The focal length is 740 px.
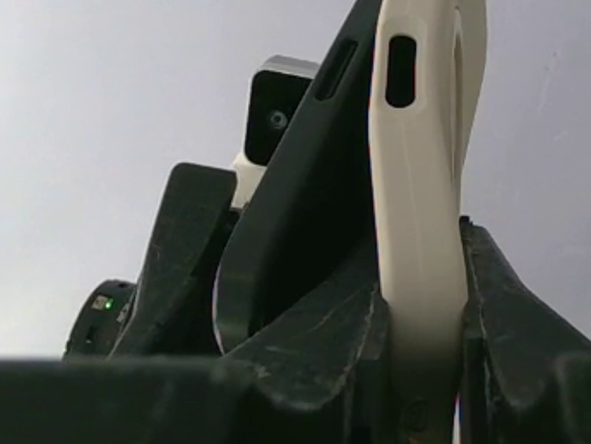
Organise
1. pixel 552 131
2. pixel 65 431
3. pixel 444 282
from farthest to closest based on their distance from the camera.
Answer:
pixel 552 131 > pixel 444 282 > pixel 65 431

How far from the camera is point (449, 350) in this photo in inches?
4.09

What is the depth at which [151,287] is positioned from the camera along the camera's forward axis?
22.6 centimetres

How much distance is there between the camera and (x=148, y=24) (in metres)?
0.730

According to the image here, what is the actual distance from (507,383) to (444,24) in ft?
0.232

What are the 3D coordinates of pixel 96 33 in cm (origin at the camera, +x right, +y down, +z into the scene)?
(-18.6, -18.2, 74.5)

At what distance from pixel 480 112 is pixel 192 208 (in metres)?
0.474

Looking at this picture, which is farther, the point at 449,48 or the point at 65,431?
the point at 449,48

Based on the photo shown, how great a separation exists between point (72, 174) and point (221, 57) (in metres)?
0.202

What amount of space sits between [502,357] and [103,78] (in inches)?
28.67

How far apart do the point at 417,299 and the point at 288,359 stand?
0.029m

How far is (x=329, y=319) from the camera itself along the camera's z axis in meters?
0.094

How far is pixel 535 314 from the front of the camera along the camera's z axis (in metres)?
0.092

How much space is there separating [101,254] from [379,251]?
29.42 inches

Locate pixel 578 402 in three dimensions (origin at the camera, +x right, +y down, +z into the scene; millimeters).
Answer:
(13, 9, 34)

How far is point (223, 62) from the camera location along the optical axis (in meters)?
0.724

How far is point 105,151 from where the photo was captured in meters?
0.787

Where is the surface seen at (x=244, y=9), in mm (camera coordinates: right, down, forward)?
(-46, -199, 701)

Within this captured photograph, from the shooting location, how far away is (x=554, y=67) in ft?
2.118

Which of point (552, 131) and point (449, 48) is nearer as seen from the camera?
point (449, 48)

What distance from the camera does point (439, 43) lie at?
0.119 meters

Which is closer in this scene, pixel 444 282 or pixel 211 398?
pixel 211 398

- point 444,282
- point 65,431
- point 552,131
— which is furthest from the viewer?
point 552,131
